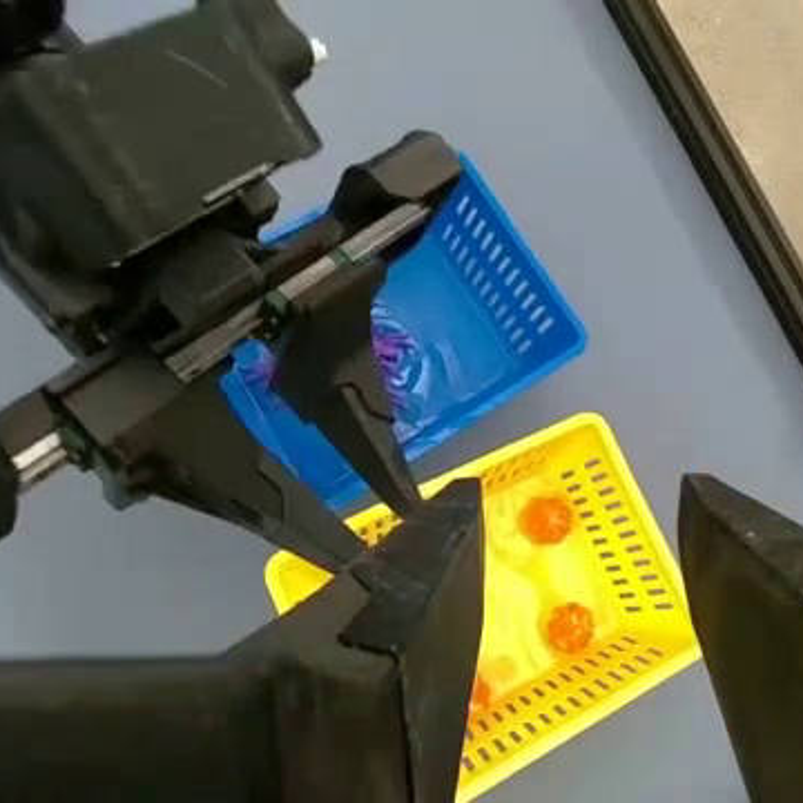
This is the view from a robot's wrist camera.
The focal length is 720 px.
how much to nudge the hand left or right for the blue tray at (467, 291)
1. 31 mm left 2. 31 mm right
1
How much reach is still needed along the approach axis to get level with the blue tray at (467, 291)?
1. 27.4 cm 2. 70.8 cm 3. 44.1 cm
1
